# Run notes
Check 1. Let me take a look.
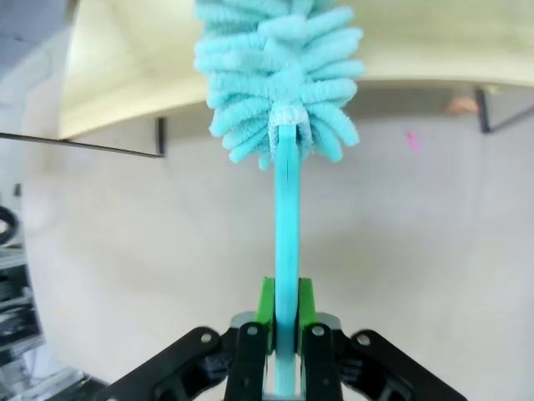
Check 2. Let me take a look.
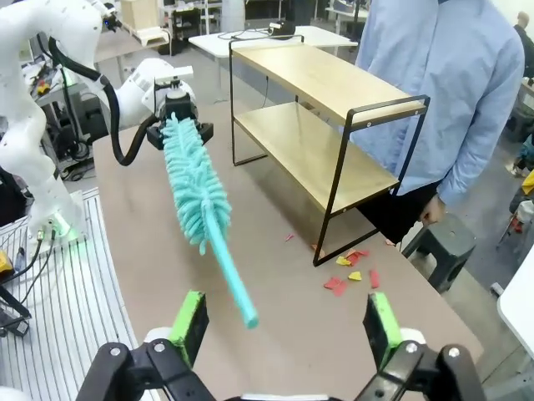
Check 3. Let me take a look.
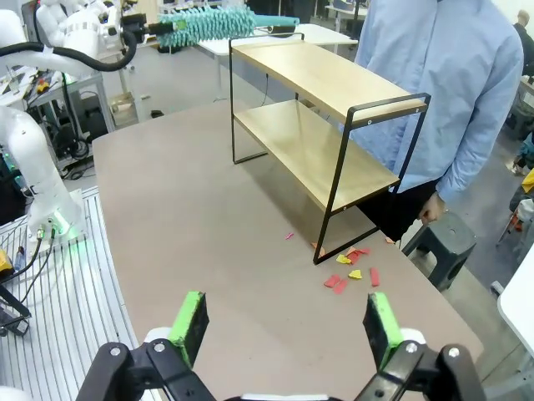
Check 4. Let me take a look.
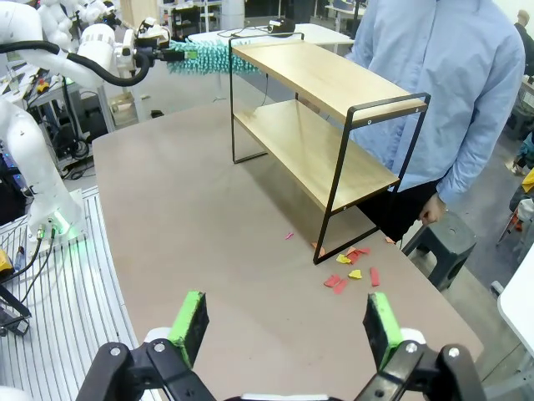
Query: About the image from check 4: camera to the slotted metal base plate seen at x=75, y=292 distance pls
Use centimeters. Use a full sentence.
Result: The distance between the lens and the slotted metal base plate seen at x=75, y=292 is 69.6 centimeters.
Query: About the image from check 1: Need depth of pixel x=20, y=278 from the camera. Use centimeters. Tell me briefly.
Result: Measured from the camera, pixel x=20, y=278 is 146.6 centimeters away.
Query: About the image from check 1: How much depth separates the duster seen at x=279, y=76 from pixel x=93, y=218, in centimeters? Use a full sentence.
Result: Along the optical axis, pixel x=93, y=218 is offset behind the duster seen at x=279, y=76 by 30.4 centimeters.
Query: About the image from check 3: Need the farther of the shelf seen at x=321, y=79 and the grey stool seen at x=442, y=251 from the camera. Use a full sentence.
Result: Checking the shelf seen at x=321, y=79 against the grey stool seen at x=442, y=251, the farther from the camera turns out to be the grey stool.
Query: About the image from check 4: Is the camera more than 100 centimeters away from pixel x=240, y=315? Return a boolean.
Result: false
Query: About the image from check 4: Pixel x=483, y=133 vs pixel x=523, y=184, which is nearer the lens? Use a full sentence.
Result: From the camera's viewpoint, the closer of pixel x=483, y=133 and pixel x=523, y=184 is pixel x=483, y=133.
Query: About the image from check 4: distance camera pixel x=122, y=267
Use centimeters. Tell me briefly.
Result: Measured from the camera, pixel x=122, y=267 is 60.7 centimeters away.
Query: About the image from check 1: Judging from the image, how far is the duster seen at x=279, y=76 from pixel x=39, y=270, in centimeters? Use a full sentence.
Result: The distance of the duster seen at x=279, y=76 from pixel x=39, y=270 is about 62.9 centimeters.
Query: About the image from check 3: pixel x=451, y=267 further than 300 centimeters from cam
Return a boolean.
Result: false
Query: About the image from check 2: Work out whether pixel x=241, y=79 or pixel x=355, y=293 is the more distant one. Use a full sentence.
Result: Between pixel x=241, y=79 and pixel x=355, y=293, the one lying at greater depth is pixel x=241, y=79.
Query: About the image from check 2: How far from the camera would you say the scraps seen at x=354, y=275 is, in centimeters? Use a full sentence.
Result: The camera is separated from the scraps seen at x=354, y=275 by 61.3 centimeters.
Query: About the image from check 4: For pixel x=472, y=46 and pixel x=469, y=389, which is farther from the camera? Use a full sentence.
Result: Ranking pixel x=472, y=46 and pixel x=469, y=389 by depth, the farther comes out as pixel x=472, y=46.
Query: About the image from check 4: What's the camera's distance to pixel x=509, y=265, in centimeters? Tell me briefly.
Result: Pixel x=509, y=265 is at a depth of 157.0 centimeters.
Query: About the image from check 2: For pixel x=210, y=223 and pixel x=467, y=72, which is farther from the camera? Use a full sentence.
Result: Comparing how far pixel x=210, y=223 and pixel x=467, y=72 are from the camera, the farther is pixel x=467, y=72.
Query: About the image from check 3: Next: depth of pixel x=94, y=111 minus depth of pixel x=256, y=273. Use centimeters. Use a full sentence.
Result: The difference in camera distance, pixel x=94, y=111 minus pixel x=256, y=273, is 180.1 centimeters.
